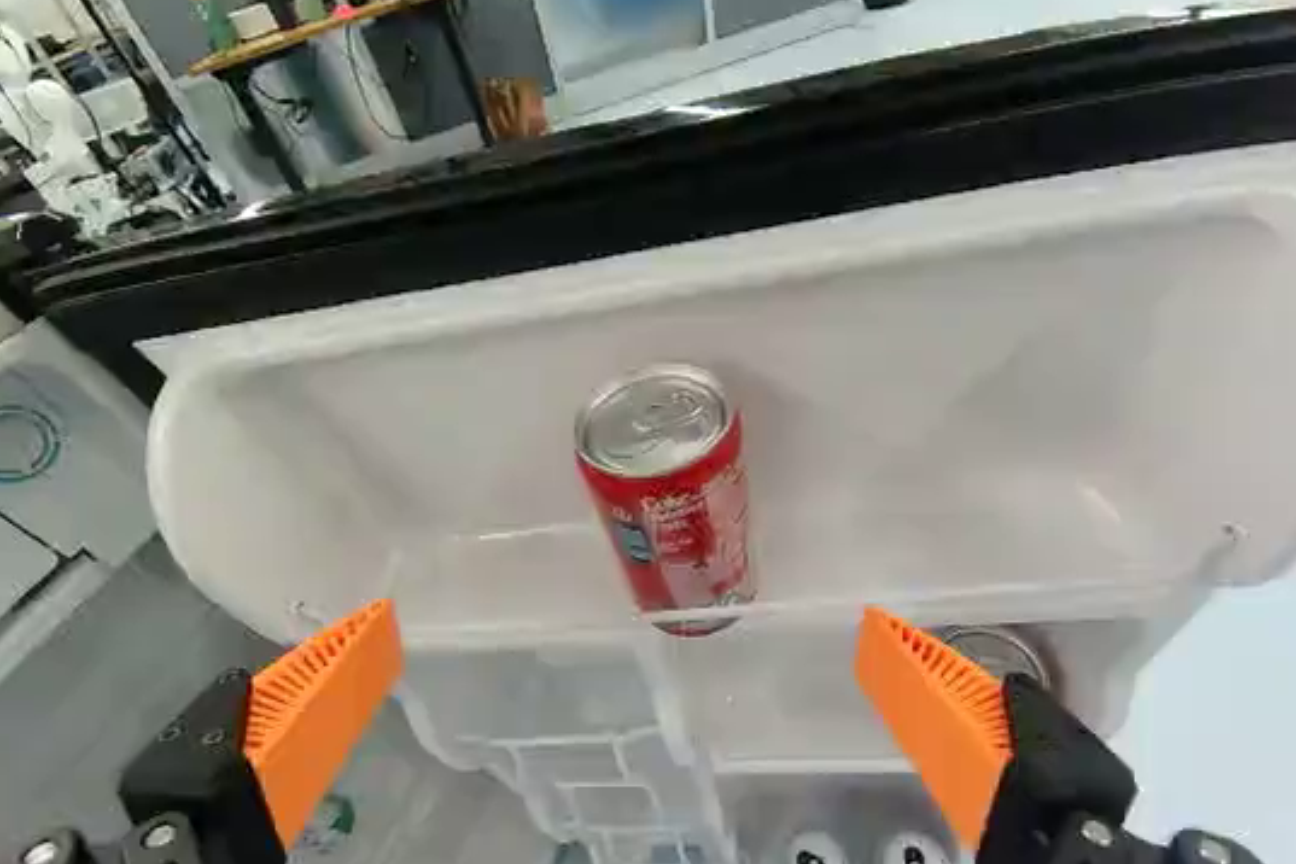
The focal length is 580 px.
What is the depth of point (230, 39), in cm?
226.0
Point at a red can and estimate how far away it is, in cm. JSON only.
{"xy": [657, 438], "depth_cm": 18.5}
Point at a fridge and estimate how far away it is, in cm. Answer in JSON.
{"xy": [1029, 300], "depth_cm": 19.1}
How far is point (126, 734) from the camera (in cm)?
57.6
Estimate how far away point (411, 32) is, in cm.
242.3
